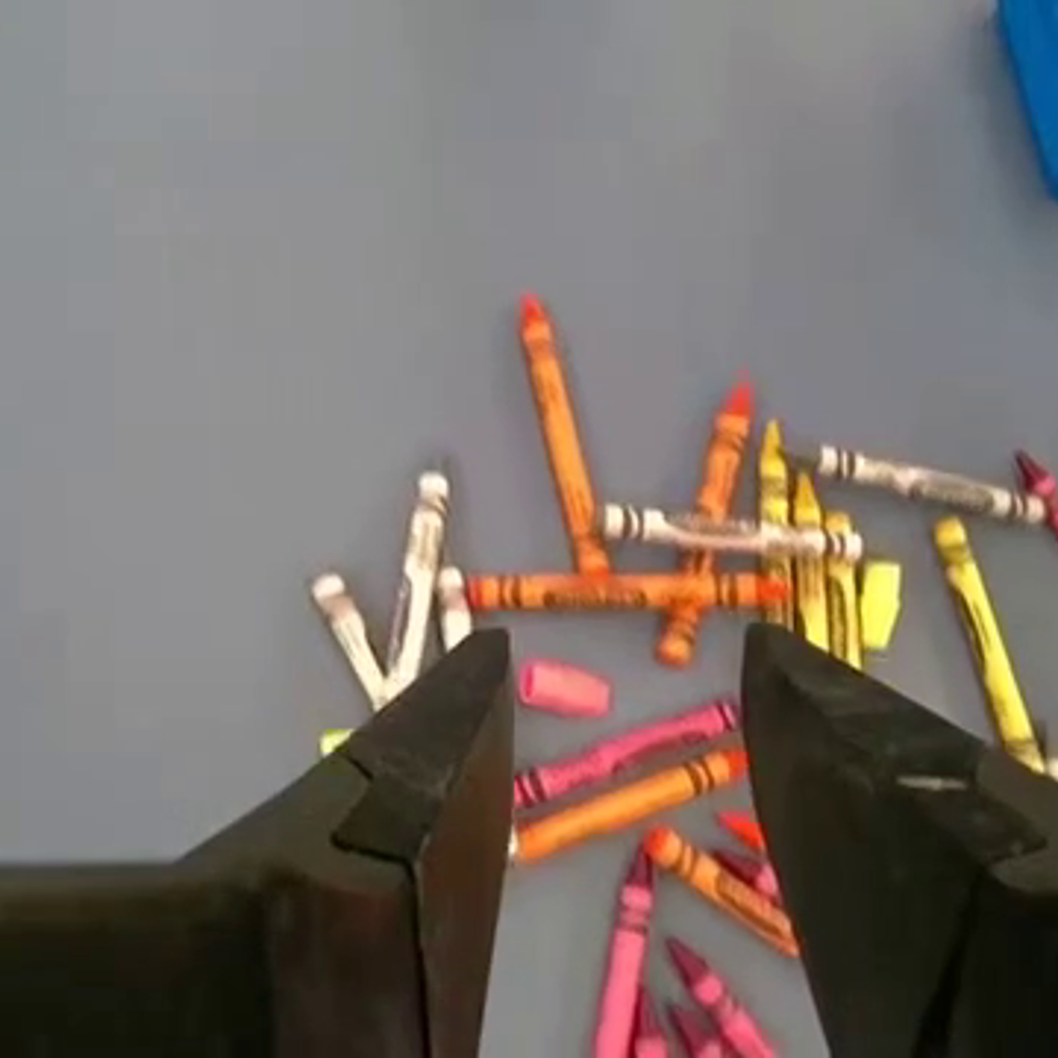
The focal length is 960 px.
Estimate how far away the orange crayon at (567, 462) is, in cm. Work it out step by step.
Physical span ≈ 9.0 cm
Opposite edges: (528, 295), (595, 575)
Apparent span = √((595 - 528)² + (575 - 295)²) = 288 px
Distance from the camera = focal length × physical span / apparent span = 960 × 9.0 / 288 = 30.0 cm
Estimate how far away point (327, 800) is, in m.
0.068
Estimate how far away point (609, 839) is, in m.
0.262
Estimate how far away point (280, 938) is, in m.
0.038
